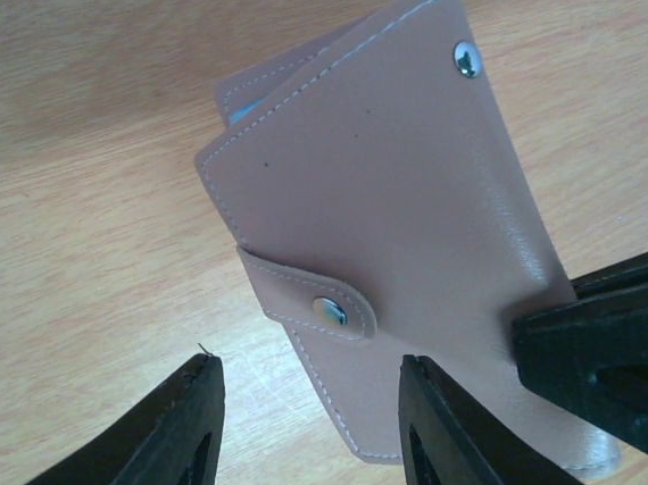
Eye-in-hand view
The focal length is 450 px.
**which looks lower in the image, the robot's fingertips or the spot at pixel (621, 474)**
In the image, the spot at pixel (621, 474) appears lower than the robot's fingertips.

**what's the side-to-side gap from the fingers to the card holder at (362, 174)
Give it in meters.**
About 0.010 meters to the right, I think.

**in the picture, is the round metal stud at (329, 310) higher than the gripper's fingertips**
Yes.

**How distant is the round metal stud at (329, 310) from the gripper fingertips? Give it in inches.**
Distance is 0.8 inches.

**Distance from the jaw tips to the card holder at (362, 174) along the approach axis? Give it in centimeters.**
Around 1.8 centimeters forward.

